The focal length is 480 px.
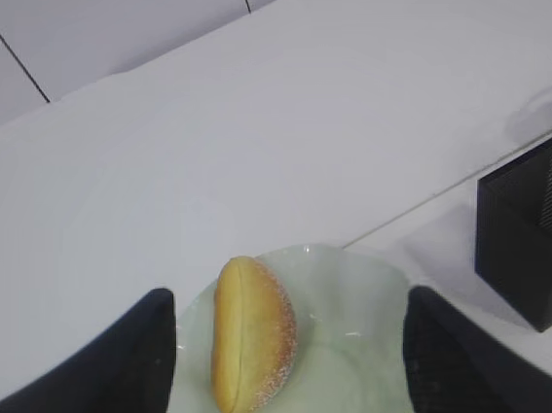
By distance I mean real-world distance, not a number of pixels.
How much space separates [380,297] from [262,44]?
1.845 feet

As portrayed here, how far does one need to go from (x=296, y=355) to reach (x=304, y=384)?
0.03 meters

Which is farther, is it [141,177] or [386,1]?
[386,1]

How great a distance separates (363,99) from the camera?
619mm

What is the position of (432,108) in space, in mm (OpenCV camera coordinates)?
(187, -118, 569)

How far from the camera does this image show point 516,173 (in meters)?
0.35

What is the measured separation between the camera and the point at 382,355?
1.222ft

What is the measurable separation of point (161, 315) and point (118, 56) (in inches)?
33.41

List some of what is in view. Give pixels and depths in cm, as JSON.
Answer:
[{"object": "bread", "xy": [250, 335], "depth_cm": 34.9}]

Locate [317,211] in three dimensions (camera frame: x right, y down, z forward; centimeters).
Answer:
(4.5, 0.5, 51.0)

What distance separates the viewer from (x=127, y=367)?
0.287ft

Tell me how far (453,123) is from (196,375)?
383mm

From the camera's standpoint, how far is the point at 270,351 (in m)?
0.35

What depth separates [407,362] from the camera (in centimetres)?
11.4

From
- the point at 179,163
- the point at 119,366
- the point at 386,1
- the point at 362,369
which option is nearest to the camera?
the point at 119,366

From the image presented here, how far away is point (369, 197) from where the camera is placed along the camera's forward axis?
0.50m

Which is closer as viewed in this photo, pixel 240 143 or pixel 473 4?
pixel 240 143

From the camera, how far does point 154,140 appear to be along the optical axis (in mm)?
690
